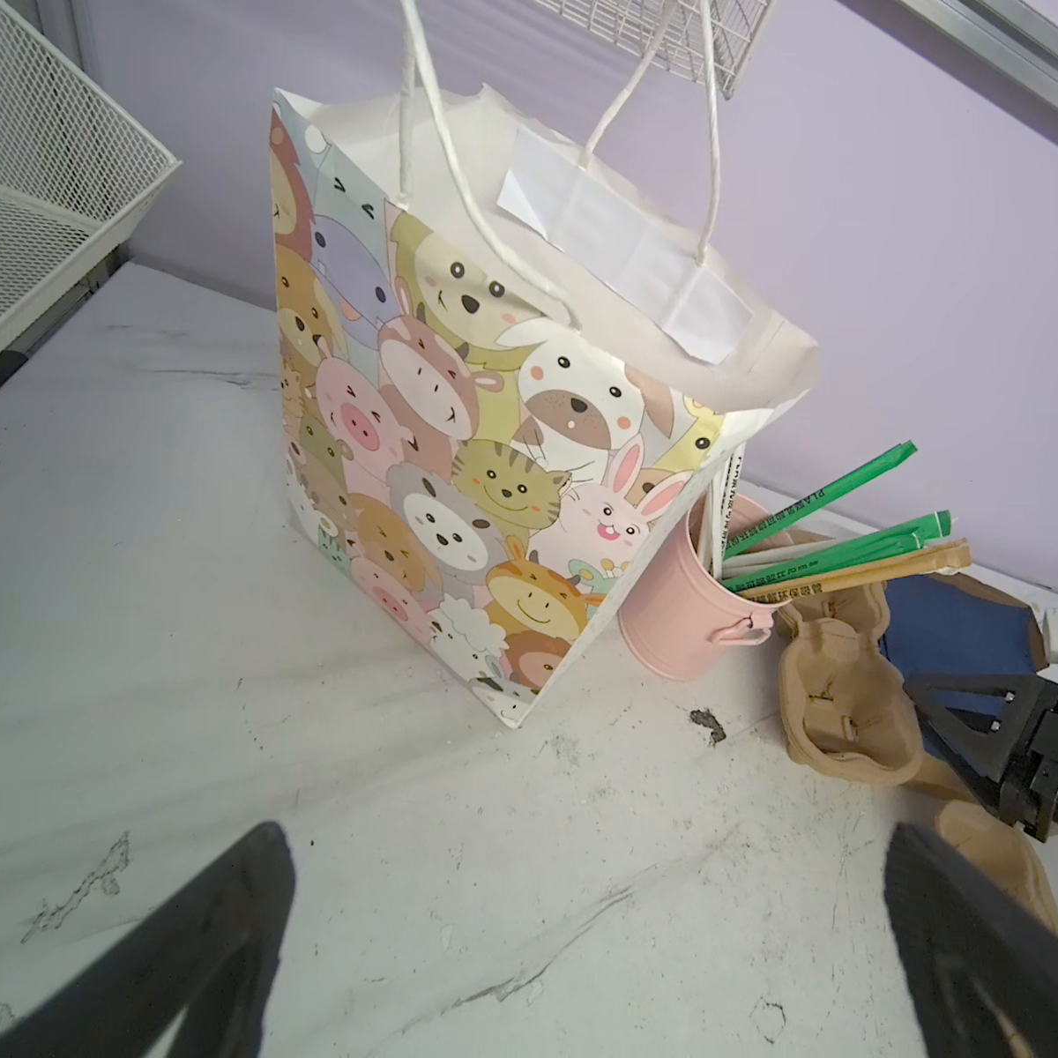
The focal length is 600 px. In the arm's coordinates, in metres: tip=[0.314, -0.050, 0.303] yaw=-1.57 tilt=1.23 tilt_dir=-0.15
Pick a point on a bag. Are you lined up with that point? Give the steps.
Bag: at (498, 457)
Where the gripper would land if lowered vertically: (368, 1025)
Error right in the image ≈ -0.009 m, ignoring height (the point only appears right of the landing spot because of the viewpoint)
Error up in the image ≈ 0.164 m
Image right, in the arm's axes = (cos(yaw), sin(yaw)) = (cos(-1.57), sin(-1.57)) = (0.001, -1.000)
Image up, in the arm's axes = (-sin(yaw), cos(yaw)) = (1.000, 0.001)
Move = error right × image right + error up × image up = -0.009 × (0.001, -1.000) + 0.164 × (1.000, 0.001) = (0.164, 0.009) m
Target = tip + move = (0.314, -0.050) + (0.164, 0.009) = (0.478, -0.041) m
Length of the move = √(0.164² + 0.009²) = 0.164 m
Lined up (within 0.02 m)? 0.164 ≥ 0.02, so no
